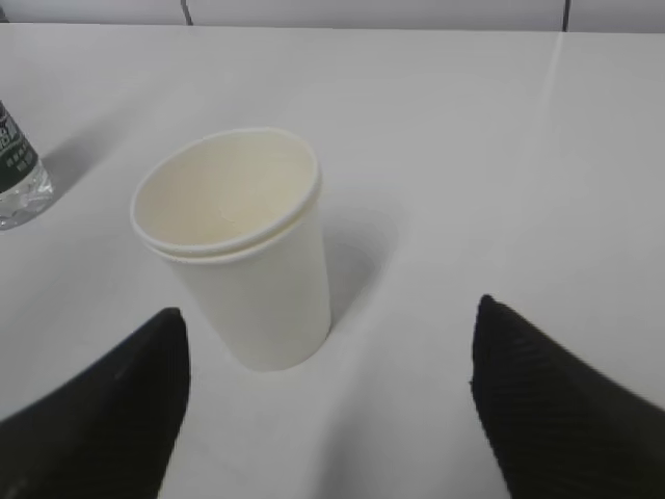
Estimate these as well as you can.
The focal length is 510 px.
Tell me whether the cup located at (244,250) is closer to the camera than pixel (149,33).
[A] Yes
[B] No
A
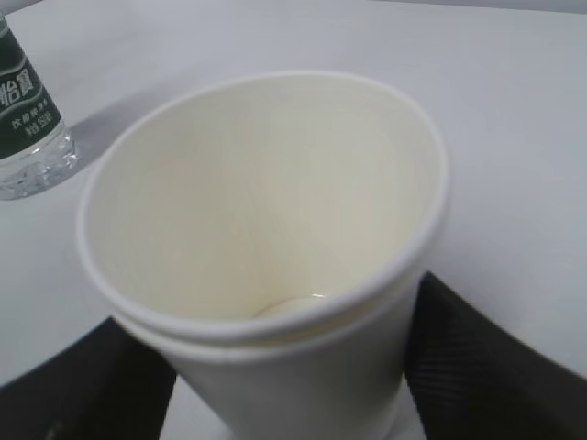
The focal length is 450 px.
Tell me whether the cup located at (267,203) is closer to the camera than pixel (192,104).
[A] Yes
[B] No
B
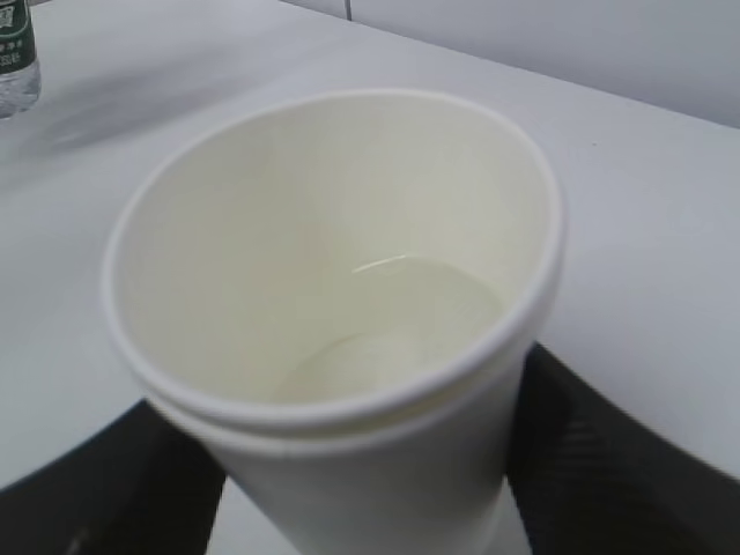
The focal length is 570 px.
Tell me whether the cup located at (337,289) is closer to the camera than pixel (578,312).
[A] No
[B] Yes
B
